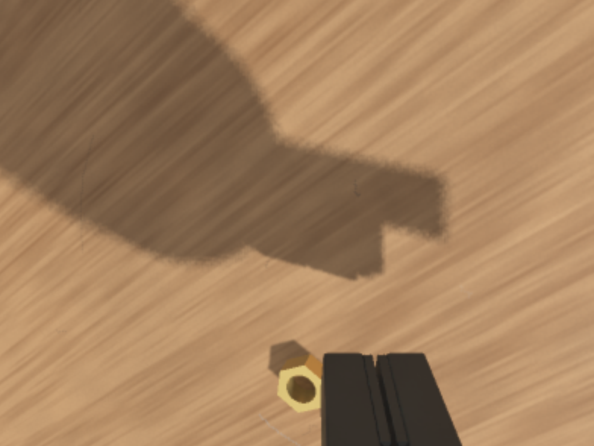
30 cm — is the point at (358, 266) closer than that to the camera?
yes
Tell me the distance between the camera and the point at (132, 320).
18.1 cm
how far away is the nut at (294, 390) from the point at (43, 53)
11.8 cm
